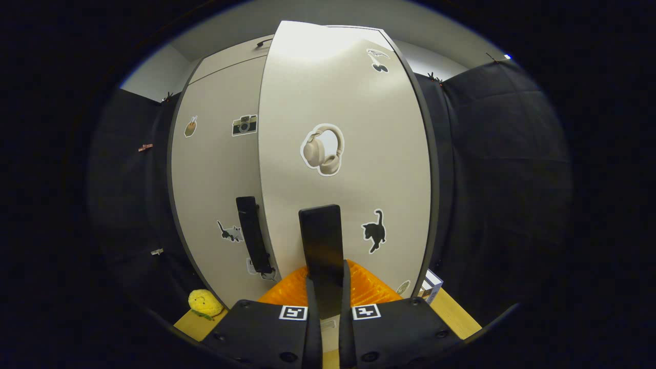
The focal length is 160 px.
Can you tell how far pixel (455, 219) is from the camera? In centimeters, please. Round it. Roughly 57 cm
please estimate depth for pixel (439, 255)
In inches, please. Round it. Roughly 25 in
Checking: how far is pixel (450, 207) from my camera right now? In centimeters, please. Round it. Roughly 60 cm
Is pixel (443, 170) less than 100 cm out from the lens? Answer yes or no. Yes
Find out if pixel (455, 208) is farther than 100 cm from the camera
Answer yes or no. No
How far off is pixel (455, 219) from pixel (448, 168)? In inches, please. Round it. Roughly 12 in
